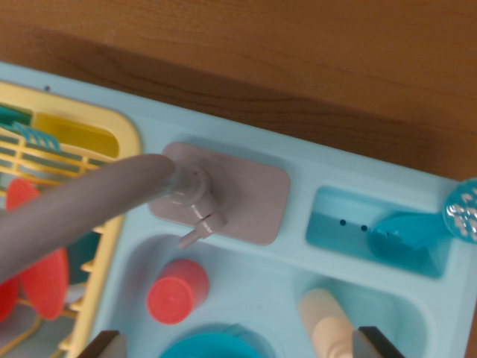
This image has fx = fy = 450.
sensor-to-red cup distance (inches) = 11.9
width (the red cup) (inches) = 1.3
